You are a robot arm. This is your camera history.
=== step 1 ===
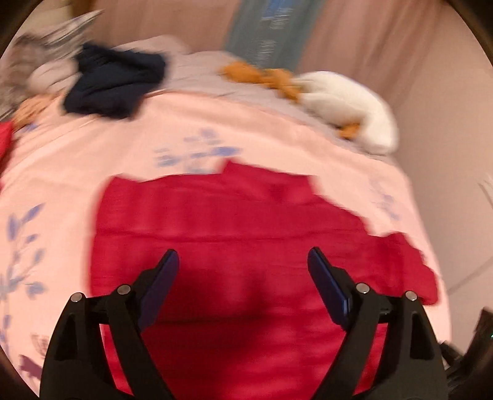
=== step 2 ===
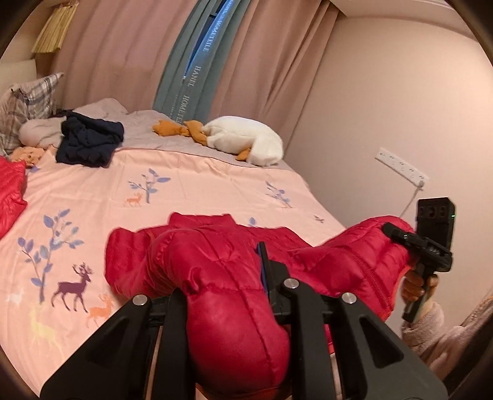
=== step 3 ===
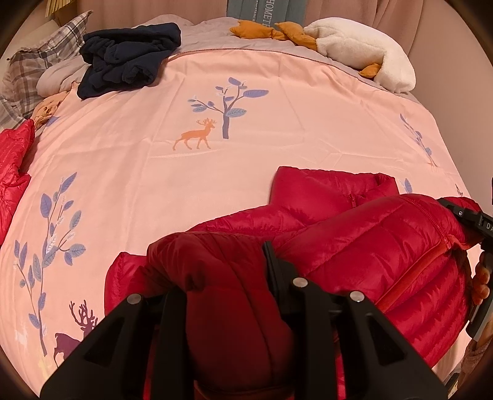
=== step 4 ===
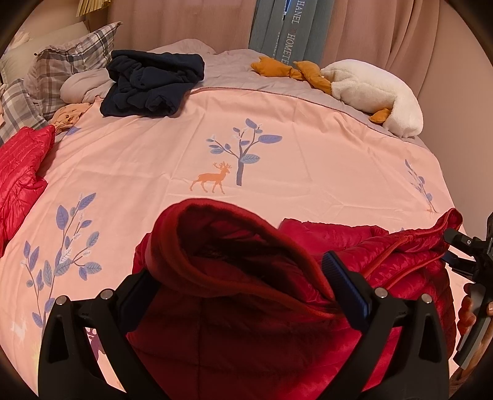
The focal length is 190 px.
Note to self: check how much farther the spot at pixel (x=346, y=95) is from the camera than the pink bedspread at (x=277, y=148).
Just about 0.153 metres.
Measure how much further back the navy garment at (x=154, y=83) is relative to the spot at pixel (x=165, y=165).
Something like 0.053 metres.
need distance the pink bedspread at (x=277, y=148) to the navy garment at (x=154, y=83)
Roughly 0.351 metres in a straight line.
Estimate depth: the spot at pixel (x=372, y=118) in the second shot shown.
It's 1.044 metres away.
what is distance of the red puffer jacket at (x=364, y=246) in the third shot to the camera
Roughly 0.103 metres.
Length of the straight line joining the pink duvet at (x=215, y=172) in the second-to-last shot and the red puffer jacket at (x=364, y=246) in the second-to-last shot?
approx 0.189 metres
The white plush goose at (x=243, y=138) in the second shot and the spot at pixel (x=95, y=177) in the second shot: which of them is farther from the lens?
Farther: the white plush goose at (x=243, y=138) in the second shot
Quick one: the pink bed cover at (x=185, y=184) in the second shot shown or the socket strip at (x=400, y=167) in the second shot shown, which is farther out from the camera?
The socket strip, I'd say.
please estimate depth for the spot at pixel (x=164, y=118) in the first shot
Around 0.416 metres.
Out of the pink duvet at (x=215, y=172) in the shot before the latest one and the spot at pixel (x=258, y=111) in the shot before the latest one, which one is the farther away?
I'd go with the spot at pixel (x=258, y=111) in the shot before the latest one.
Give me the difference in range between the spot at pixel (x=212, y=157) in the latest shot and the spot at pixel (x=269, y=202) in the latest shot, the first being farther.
I'd say 0.051 metres.
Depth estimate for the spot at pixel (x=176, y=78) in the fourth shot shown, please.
Depth: 0.403 metres.
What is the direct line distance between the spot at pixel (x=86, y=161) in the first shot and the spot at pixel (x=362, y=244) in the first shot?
About 0.547 metres, straight-line.
